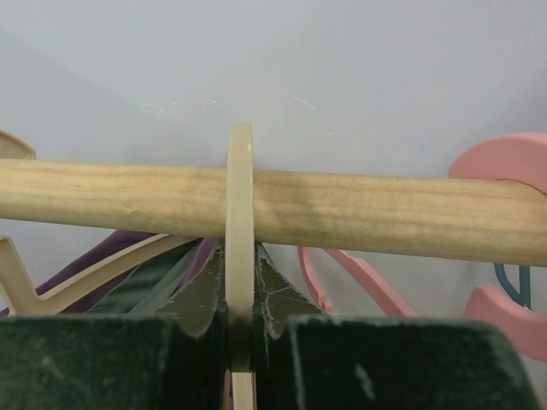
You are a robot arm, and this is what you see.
Is it the case that the point at (106, 16) lies farther from the camera than the point at (47, 166)? Write 1 for yes and 0 for no.

1

Tell me if the point at (144, 66) is farther away than the point at (29, 351). Write 1 for yes and 0 for no.

1

The point at (76, 43) — depth?

0.338 m.

Camera distance of the point at (53, 113)?

0.380 m.

how far the point at (76, 43) from the point at (45, 41)

0.034 m.

how far away is the point at (29, 351) from the point at (53, 113)

0.425 m.

What depth would a depth sensor at the camera report for the point at (45, 41)?

0.341 m.

